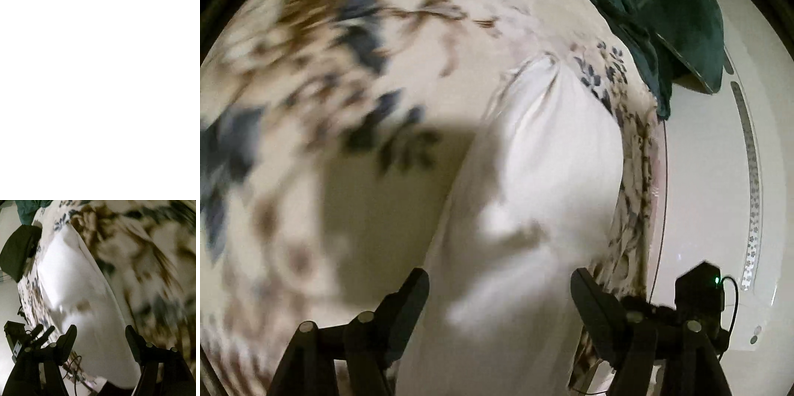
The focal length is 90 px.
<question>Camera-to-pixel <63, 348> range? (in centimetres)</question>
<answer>7.0</answer>
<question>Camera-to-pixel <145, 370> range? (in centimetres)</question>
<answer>4.4</answer>
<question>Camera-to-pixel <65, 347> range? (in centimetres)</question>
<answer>7.5</answer>
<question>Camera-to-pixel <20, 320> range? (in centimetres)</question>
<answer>156.8</answer>
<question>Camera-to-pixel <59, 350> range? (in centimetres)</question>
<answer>6.9</answer>
